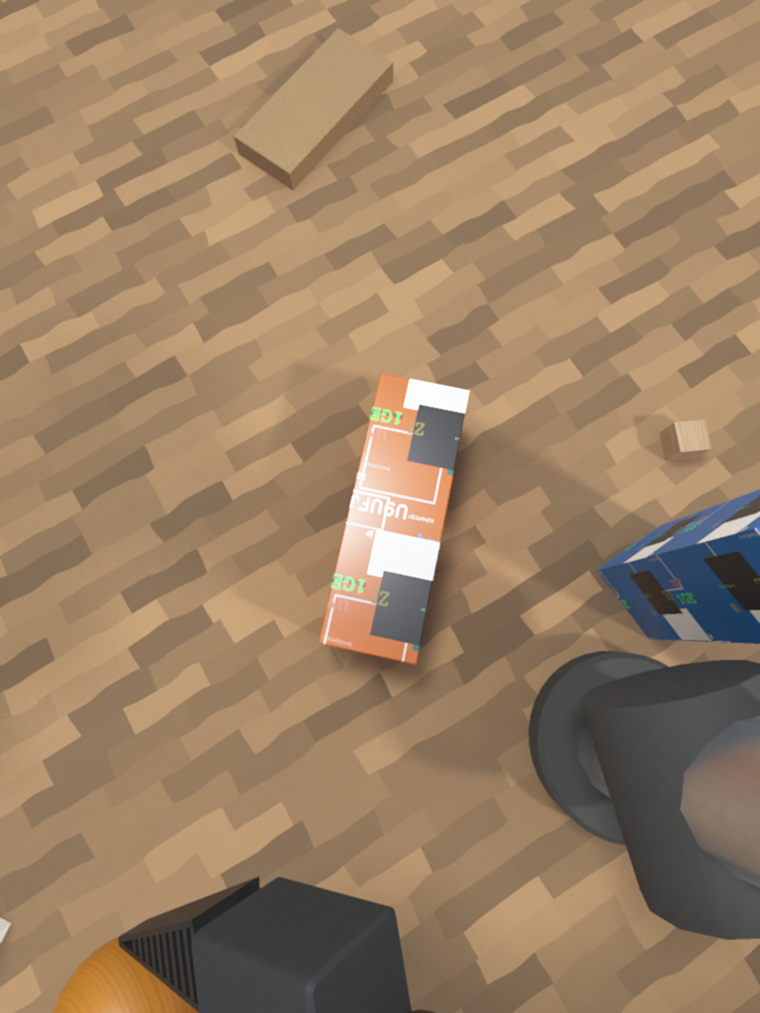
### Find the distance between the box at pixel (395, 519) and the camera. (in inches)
Approximately 16.3in.

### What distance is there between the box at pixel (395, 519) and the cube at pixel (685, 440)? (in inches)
10.4in

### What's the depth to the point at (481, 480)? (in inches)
19.7in from the camera.

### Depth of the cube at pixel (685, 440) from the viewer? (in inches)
The cube at pixel (685, 440) sits about 18.9in away.

